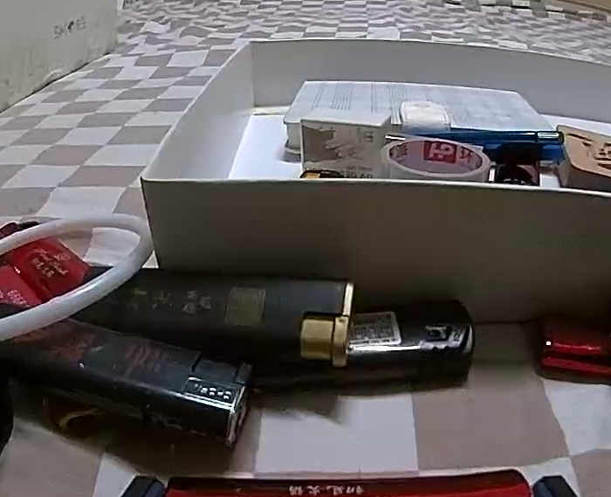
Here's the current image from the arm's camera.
the surface at (264,293) depth estimate ... 138 millimetres
the surface at (463,134) farther than the surface at (302,279) by ... 114 millimetres
depth margin the surface at (28,291) over the surface at (311,419) ... 33 millimetres
Euclidean the surface at (302,279)–the surface at (264,293) ... 11 millimetres
the surface at (205,100) to the surface at (463,134) dist ... 125 millimetres
